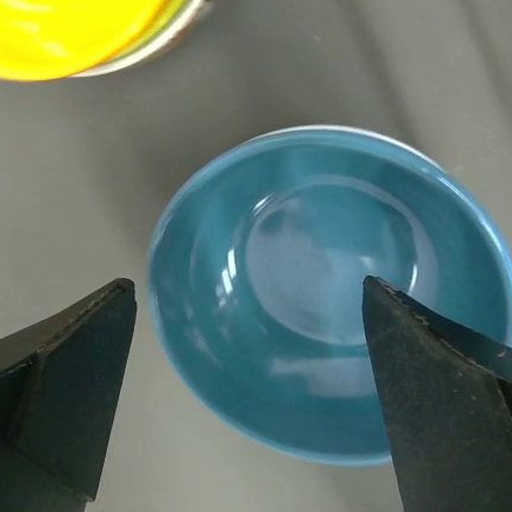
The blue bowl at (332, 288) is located 4.7 centimetres from the end effector's fingertips.
